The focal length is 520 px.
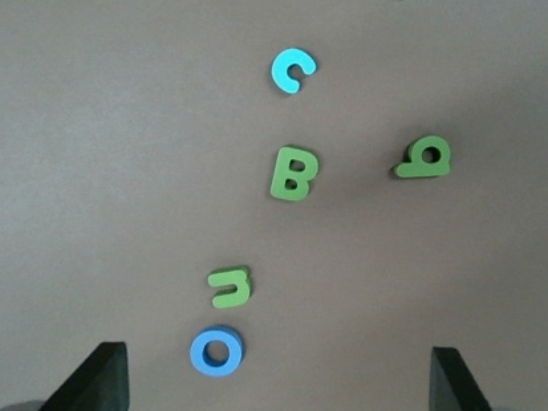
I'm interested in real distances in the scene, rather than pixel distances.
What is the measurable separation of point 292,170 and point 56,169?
0.466 ft

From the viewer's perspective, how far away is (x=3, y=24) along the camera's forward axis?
29.9cm

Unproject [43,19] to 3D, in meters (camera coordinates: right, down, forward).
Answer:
(-0.132, -0.107, 0.298)

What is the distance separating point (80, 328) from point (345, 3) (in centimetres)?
26.0

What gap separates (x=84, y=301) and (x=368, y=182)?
194 mm

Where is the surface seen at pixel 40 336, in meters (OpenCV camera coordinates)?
(-0.148, 0.083, 0.343)

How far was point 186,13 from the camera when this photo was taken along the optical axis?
294mm

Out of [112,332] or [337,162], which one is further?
[112,332]

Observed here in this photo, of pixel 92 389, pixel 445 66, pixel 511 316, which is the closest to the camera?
pixel 92 389

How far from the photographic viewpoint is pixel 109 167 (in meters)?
0.316

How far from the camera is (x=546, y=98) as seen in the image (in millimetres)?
298

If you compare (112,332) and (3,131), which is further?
(112,332)

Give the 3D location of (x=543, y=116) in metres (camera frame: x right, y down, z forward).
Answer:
(0.165, -0.055, 0.300)

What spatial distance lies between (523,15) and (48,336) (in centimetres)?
35.5

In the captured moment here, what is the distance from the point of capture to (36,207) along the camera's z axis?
323mm

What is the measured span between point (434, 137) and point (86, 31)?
0.212 metres

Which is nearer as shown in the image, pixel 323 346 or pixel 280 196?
pixel 280 196

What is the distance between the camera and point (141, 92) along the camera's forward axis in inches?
12.03

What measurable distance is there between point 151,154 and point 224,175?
0.045 m

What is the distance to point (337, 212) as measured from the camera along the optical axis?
0.318 m

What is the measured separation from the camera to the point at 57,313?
0.339 meters

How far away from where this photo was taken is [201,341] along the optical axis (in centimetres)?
33.5

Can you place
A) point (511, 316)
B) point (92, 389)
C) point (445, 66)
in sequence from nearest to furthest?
1. point (92, 389)
2. point (445, 66)
3. point (511, 316)
